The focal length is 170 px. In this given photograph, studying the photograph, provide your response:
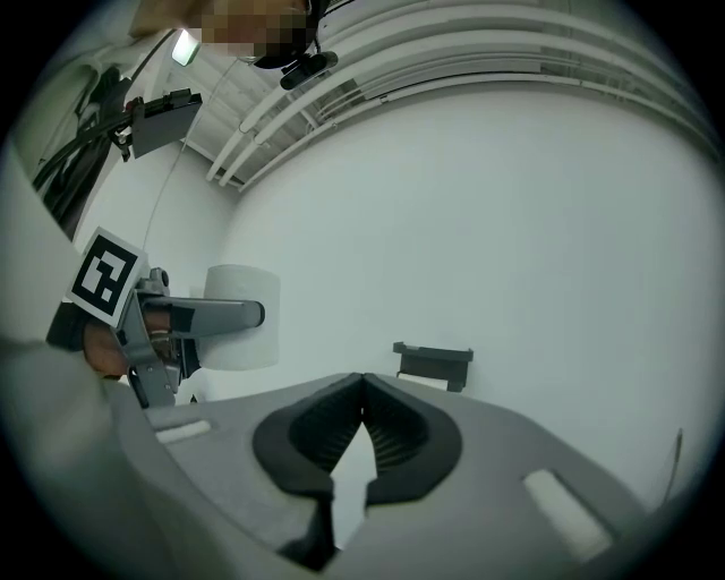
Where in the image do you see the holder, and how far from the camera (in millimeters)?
[431, 364], 396 millimeters

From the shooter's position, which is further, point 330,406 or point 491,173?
point 491,173

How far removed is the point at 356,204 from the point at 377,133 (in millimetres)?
575

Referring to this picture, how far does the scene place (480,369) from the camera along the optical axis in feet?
1.121

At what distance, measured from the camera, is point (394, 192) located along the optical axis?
614mm

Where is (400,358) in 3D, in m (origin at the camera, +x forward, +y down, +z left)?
(0.444, 0.194, -0.101)

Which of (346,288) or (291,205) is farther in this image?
(291,205)

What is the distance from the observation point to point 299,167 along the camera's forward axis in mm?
1116

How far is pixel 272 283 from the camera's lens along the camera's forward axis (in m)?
0.173

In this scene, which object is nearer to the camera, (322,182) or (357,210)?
(357,210)

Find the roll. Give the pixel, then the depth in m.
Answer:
[240,283], 0.145 m

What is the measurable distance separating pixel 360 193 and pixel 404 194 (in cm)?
21.2

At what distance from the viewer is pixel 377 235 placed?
59.4cm

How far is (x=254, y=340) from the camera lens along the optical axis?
0.462 feet

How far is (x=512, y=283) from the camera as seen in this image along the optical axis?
0.356 m

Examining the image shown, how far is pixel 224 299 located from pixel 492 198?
67.8cm

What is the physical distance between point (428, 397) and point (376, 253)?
53.0cm

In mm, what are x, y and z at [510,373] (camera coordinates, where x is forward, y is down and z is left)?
(305, 202, -346)

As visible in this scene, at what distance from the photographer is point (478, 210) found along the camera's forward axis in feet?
1.463
